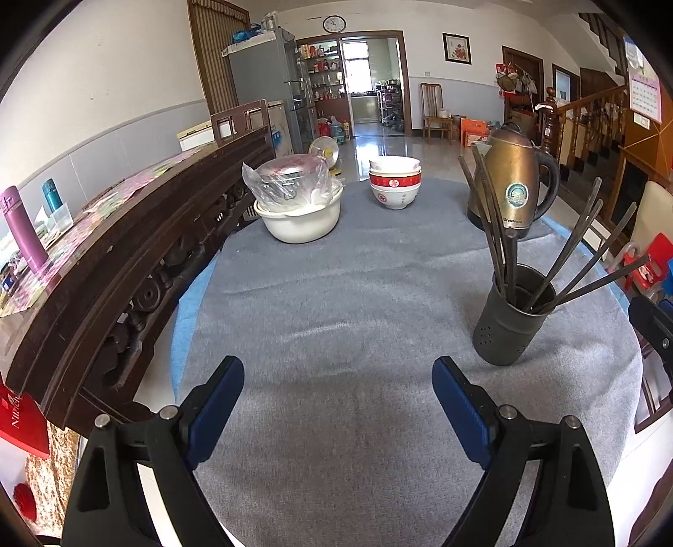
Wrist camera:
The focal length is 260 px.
**Which one is less deep in the scene, the spot at pixel (395,206) or the grey cloth at (337,295)?**
The grey cloth at (337,295)

**Which one is less deep in the scene, the spot at pixel (284,131) or the spot at pixel (220,122)?**
The spot at pixel (220,122)

**Which one is less deep in the scene, the spot at pixel (373,302) or the spot at pixel (341,434)?**
The spot at pixel (341,434)

**Which one is less deep in the scene, the spot at pixel (281,393) or the spot at pixel (357,150)?**
The spot at pixel (281,393)

**For the log: distance between the grey cloth at (337,295) and the spot at pixel (357,150) (centimetres)?**
354.2 cm

